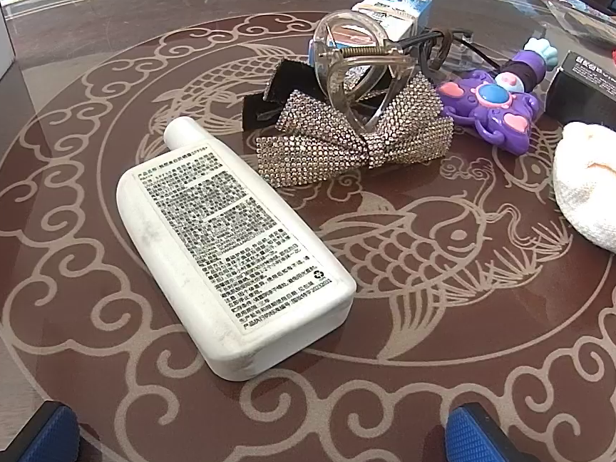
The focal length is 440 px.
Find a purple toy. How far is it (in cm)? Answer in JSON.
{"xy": [501, 107], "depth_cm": 17.8}
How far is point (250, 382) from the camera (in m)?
0.12
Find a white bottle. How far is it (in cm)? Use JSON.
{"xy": [252, 284], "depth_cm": 12.1}
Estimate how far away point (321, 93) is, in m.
0.16
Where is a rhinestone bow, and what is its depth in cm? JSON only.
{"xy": [319, 145], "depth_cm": 15.9}
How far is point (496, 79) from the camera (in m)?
0.20
